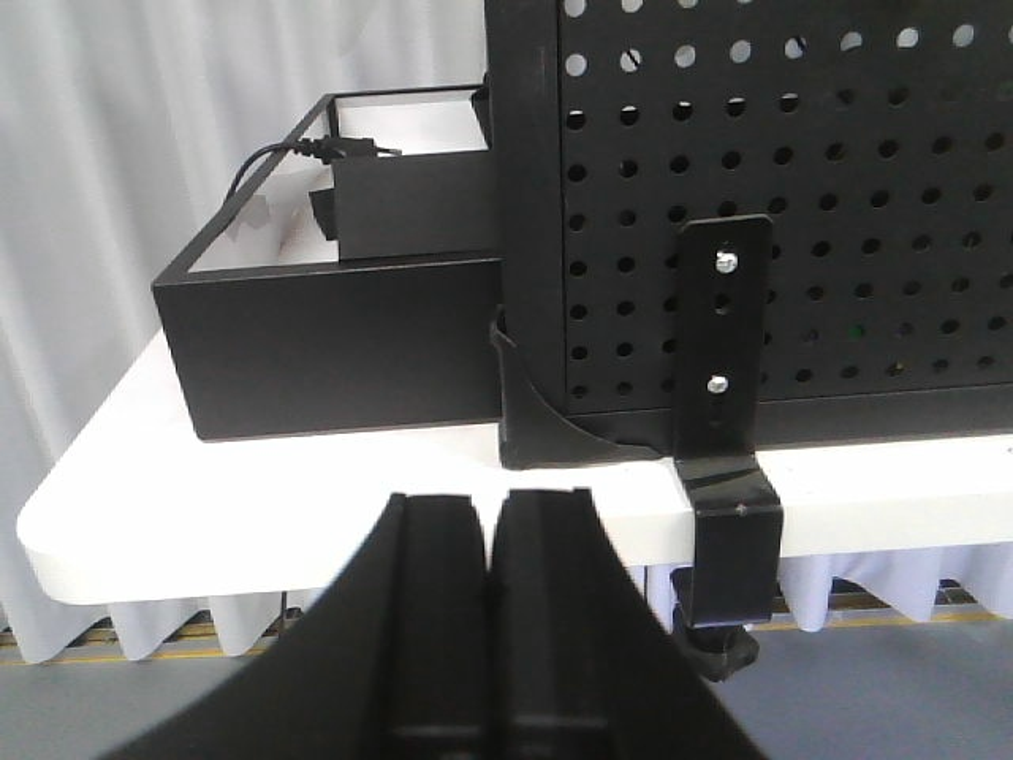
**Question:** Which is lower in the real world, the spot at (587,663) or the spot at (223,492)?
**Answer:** spot at (223,492)

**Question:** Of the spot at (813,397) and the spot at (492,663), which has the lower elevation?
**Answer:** spot at (813,397)

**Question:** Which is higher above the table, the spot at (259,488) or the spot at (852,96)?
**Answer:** spot at (852,96)

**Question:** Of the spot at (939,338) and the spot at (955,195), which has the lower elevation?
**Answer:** spot at (939,338)

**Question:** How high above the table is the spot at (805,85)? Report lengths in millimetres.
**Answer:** 134

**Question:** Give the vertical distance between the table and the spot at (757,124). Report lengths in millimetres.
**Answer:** 124

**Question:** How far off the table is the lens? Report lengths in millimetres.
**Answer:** 209

